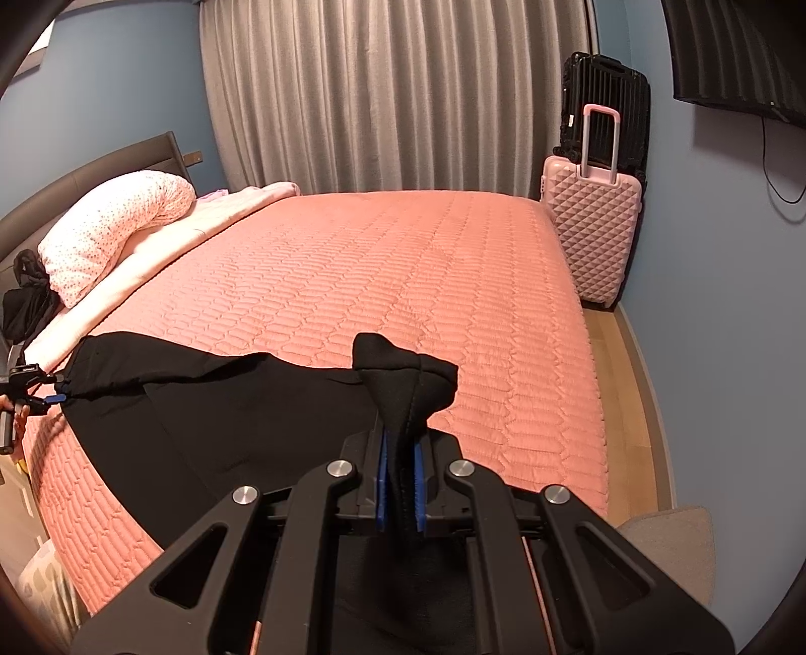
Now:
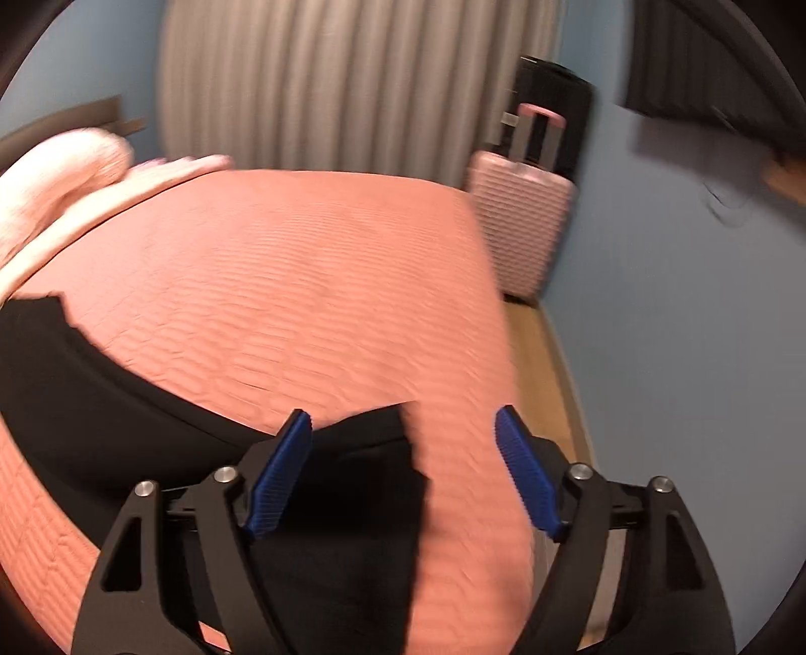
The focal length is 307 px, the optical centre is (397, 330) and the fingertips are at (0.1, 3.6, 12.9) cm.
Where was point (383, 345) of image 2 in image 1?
[477, 390]
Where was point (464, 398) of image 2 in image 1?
[555, 440]
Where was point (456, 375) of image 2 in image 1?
[547, 416]
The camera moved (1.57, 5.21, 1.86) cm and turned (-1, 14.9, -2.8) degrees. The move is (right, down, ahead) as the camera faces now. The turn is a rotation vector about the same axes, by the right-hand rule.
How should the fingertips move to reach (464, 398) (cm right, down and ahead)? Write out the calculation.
Same point in image 1: (555, 440)
Lens distortion: too large to triangulate
Depth: about 32.1 cm
Right of the camera: about 7.3 cm
Down from the camera: about 7.4 cm
From the fingertips = (right, down, depth) - fingertips = (7.3, 7.4, 32.1) - (0.1, 3.6, 12.9) = (7.2, 3.8, 19.2) cm
Between the fingers? no
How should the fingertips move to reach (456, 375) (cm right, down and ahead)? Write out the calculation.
Same point in image 1: (547, 416)
Lens distortion: too large to triangulate
Depth: about 34.5 cm
Right of the camera: about 6.8 cm
Down from the camera: about 5.2 cm
From the fingertips = (right, down, depth) - fingertips = (6.8, 5.2, 34.5) - (0.1, 3.6, 12.9) = (6.7, 1.6, 21.6) cm
Between the fingers? no
